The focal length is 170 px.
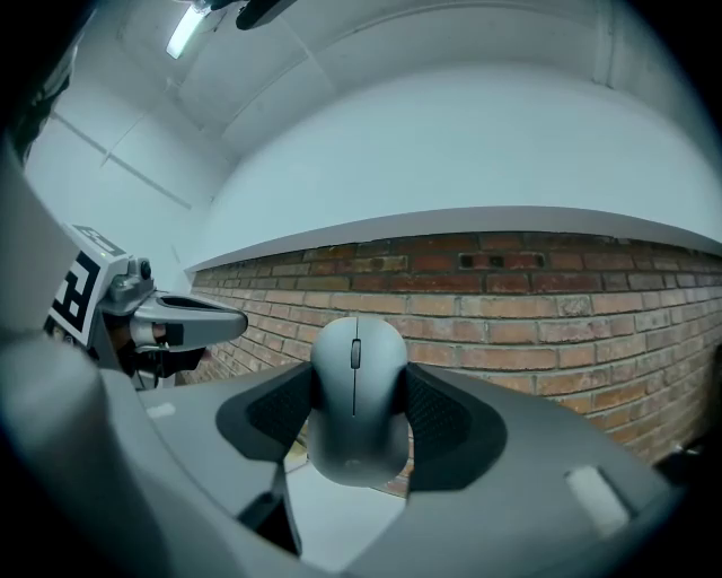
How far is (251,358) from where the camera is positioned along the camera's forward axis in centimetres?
61.6

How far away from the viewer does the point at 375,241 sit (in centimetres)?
52.9

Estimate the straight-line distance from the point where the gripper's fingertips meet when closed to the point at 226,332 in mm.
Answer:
119

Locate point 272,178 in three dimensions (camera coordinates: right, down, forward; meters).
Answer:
(-0.485, -0.572, 0.786)

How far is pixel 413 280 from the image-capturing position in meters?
0.438

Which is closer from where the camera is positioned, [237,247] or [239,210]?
[237,247]

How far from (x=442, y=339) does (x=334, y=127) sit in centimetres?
107.2

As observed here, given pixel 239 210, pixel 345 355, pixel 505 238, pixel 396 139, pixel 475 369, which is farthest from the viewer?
pixel 239 210

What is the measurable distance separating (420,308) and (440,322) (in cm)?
5.9

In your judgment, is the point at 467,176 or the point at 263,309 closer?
the point at 467,176

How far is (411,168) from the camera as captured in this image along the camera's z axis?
1.266ft

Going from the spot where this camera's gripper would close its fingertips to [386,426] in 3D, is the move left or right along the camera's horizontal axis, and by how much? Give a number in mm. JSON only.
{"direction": "right", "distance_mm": 21}

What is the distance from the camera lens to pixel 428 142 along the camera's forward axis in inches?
15.53

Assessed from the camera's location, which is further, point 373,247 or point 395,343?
point 373,247

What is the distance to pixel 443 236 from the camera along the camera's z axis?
437 millimetres

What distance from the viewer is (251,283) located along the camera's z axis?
78.0 cm

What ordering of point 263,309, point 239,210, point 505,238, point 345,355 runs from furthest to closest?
point 239,210 → point 263,309 → point 505,238 → point 345,355

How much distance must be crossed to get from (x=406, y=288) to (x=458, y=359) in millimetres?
213

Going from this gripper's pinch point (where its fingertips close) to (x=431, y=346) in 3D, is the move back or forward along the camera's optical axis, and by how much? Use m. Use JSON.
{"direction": "forward", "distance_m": 0.261}

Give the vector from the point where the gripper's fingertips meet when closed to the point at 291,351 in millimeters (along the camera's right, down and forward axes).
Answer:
(-230, 178, 428)

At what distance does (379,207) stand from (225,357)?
39.15 inches

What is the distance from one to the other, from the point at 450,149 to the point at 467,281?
1.159 ft

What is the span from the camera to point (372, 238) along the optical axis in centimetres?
47.4

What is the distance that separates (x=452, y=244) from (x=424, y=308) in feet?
0.623

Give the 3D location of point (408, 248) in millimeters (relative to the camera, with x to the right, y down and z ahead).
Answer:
(136, -99, 472)

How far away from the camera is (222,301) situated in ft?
2.907

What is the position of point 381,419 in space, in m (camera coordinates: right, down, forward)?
(0.011, 0.076, 0.081)
